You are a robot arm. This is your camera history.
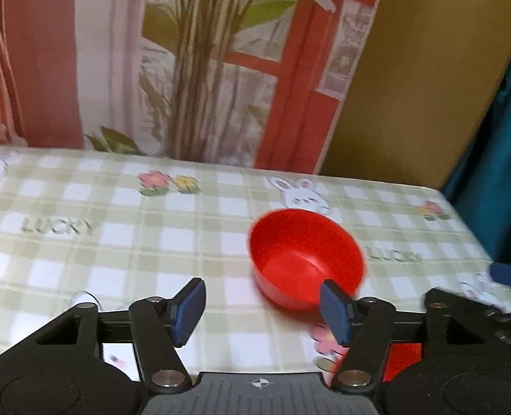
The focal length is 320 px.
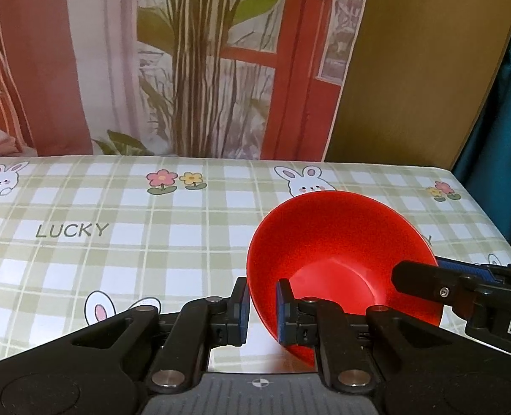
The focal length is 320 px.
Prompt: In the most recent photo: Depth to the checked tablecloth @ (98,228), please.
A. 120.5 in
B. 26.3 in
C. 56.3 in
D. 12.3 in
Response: D. 12.3 in

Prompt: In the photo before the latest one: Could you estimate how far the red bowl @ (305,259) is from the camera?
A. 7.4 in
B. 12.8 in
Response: B. 12.8 in

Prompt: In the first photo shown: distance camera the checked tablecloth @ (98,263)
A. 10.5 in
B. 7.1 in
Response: A. 10.5 in

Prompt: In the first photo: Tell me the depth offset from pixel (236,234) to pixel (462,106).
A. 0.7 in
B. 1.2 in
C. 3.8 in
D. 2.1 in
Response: C. 3.8 in

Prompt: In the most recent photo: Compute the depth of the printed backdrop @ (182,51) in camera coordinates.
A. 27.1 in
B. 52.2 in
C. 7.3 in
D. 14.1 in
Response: D. 14.1 in

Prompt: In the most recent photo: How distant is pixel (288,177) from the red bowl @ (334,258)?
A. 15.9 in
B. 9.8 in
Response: B. 9.8 in

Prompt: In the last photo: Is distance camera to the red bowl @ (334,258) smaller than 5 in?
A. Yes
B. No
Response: B. No

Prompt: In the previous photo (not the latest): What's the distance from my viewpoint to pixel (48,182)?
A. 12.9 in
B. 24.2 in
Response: A. 12.9 in

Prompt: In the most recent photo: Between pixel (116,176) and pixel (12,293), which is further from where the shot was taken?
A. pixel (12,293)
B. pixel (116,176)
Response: B. pixel (116,176)

